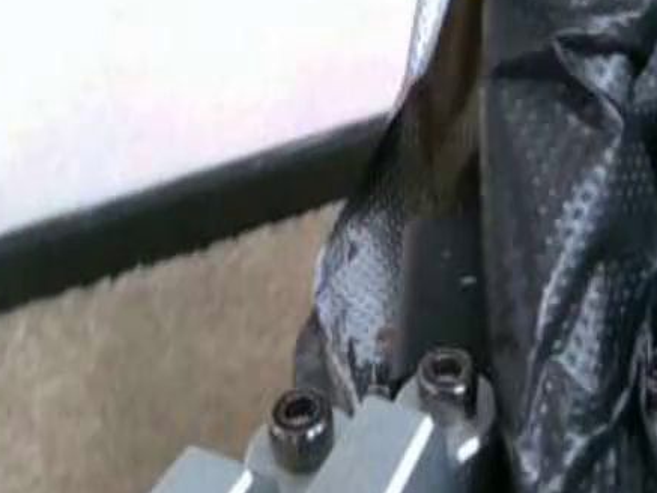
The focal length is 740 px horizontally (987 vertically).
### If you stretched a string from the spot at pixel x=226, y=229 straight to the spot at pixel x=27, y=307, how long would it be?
Roughly 13.0 cm

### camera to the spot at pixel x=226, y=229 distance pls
Roughly 53.3 cm

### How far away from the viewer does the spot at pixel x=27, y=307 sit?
Roughly 51.5 cm

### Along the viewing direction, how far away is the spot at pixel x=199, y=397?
Roughly 49.2 cm

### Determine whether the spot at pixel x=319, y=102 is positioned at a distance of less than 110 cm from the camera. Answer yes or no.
Yes

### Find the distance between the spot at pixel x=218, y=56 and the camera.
Roughly 42.1 cm

